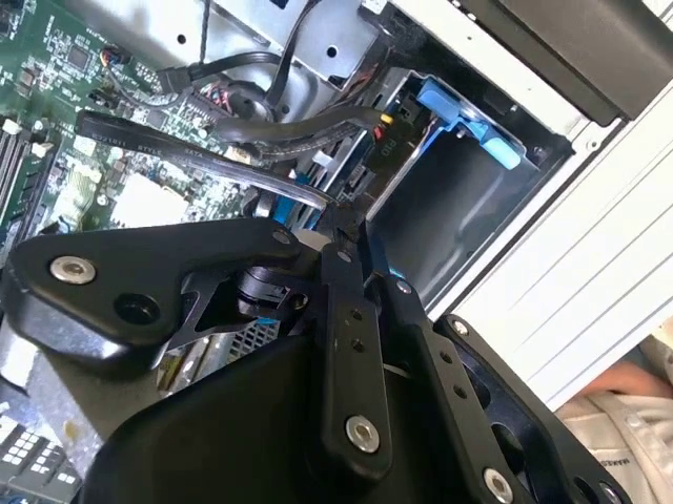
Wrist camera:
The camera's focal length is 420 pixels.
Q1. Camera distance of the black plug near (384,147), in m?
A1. Approx. 0.160 m.

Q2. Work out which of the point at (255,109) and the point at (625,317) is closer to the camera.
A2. The point at (255,109).

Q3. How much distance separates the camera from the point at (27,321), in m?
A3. Approx. 0.063 m.

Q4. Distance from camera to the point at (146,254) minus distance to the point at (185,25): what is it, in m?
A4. Approx. -0.196 m.

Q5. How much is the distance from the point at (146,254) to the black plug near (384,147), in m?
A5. Approx. 0.106 m.

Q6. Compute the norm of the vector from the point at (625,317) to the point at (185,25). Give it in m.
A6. Approx. 0.448 m.

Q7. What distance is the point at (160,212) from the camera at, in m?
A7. Approx. 0.312 m.

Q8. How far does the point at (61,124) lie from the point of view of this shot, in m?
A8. Approx. 0.289 m.

